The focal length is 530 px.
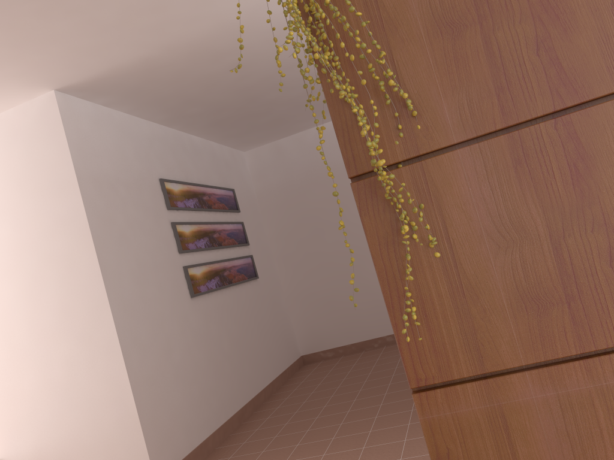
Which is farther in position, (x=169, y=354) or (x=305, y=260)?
(x=305, y=260)

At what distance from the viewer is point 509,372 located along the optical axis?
0.93m

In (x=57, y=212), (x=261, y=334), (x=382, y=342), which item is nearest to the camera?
(x=57, y=212)

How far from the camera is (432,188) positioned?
3.10ft

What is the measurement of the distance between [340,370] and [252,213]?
74.9 inches

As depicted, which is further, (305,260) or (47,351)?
(305,260)

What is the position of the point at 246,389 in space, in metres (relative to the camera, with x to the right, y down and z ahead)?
(-0.51, 1.34, 4.46)

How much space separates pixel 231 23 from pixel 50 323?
2094 millimetres

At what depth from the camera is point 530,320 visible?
2.97 feet

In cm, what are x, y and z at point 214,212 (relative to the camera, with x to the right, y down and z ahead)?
(-84, -16, 487)

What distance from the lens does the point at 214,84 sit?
384 cm

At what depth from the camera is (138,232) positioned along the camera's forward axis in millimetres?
3626

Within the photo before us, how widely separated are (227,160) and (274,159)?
2.16 ft

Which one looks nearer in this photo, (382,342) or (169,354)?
(169,354)

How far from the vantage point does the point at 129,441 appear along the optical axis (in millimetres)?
3105

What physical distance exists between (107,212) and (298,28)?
8.99 feet

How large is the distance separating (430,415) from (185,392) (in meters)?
2.95

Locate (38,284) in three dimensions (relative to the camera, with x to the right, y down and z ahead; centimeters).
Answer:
(-165, 33, 326)

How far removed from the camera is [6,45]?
8.52 feet

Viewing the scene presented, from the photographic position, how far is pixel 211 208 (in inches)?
190

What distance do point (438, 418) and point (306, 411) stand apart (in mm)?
3245

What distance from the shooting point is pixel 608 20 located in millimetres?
865

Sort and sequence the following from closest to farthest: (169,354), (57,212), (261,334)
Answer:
(57,212) → (169,354) → (261,334)
